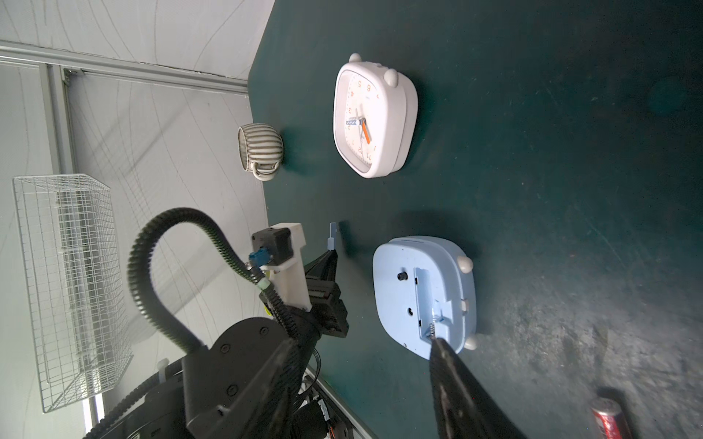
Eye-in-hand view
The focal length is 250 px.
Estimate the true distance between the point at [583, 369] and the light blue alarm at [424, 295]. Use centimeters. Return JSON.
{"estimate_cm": 10.1}
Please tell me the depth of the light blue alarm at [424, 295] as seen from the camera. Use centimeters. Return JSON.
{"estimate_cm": 20.2}
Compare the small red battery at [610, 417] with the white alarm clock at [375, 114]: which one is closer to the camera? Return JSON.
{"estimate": "small red battery"}
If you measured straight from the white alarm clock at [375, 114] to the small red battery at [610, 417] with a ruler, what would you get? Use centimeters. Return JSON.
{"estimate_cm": 23.4}
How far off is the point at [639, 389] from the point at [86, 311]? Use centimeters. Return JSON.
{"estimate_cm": 82.4}
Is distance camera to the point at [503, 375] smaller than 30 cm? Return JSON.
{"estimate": true}
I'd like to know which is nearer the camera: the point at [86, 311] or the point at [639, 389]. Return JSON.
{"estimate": "point at [639, 389]"}
